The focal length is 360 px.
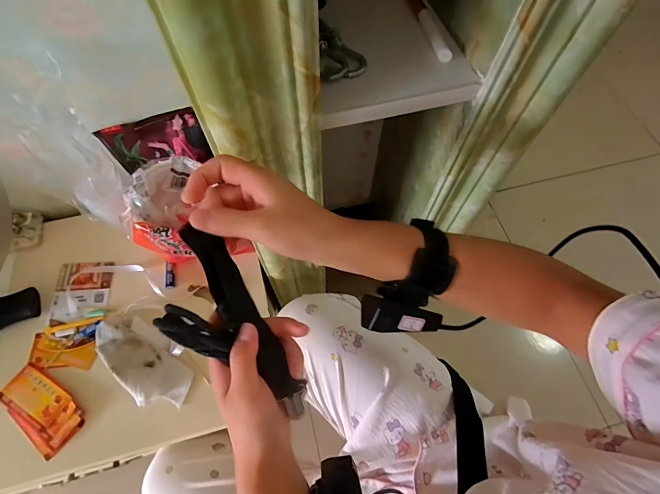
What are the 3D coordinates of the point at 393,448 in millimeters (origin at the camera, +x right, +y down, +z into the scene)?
(81, 256, 465)

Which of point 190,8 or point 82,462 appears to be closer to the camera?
point 190,8

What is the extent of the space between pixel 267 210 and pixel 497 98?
25.8 cm

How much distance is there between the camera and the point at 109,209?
53.3 centimetres

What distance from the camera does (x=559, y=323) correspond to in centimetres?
30.3

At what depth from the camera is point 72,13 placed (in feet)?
1.218

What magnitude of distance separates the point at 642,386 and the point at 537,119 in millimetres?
281

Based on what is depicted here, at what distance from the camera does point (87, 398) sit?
0.523 m

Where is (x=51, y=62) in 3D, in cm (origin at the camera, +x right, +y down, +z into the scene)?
(-30.1, -20.0, 39.0)

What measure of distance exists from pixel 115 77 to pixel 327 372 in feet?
1.527

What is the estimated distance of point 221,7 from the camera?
0.211 metres

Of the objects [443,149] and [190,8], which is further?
[443,149]

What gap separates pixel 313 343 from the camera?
50.5cm

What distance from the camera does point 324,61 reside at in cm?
34.5

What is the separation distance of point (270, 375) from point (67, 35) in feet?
1.389

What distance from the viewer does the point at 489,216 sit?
1011 millimetres

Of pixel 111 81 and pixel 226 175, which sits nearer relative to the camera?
pixel 226 175

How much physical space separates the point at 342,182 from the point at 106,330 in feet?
1.697

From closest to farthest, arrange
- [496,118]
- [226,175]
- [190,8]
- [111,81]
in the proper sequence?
[190,8], [226,175], [496,118], [111,81]

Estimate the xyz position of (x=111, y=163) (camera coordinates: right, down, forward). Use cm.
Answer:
(-30.9, -11.9, 51.4)

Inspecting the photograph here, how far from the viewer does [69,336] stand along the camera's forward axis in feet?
1.791

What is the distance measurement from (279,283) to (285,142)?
348 millimetres

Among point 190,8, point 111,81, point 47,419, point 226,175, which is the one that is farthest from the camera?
point 47,419
